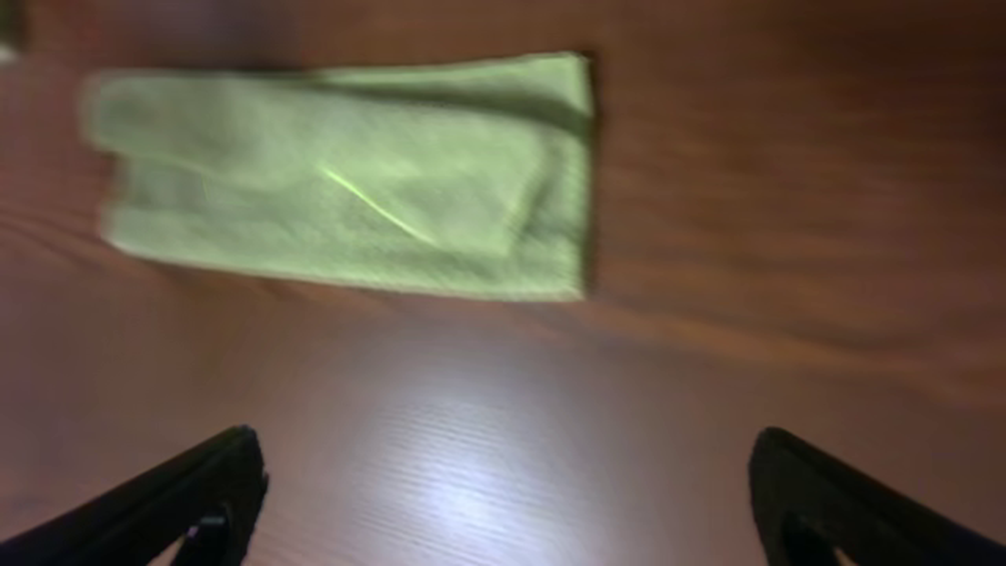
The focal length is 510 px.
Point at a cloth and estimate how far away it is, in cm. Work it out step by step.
Location: (393, 180)
Endpoints: (338, 69), (338, 282)
Size in the image = 282 - 69 = 213 px
True size ≈ 12.5 cm
Depth = focal length × true size / size in the image = 510 × 12.5 / 213 = 29.9 cm
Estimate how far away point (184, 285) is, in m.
0.341
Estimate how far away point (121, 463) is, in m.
0.365
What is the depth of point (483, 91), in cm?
27.2
